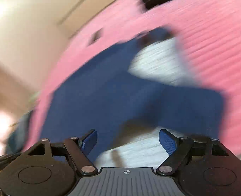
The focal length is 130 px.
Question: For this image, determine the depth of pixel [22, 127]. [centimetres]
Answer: 72 cm

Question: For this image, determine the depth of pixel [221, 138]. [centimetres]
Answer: 14 cm

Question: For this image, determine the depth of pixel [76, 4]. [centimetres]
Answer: 145 cm

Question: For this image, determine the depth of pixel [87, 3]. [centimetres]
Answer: 145 cm

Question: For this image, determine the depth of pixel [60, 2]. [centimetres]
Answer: 138 cm

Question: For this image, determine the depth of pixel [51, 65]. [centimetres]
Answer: 137 cm

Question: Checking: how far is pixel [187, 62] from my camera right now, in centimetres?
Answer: 25 cm

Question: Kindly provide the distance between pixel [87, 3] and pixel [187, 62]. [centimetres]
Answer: 183 cm

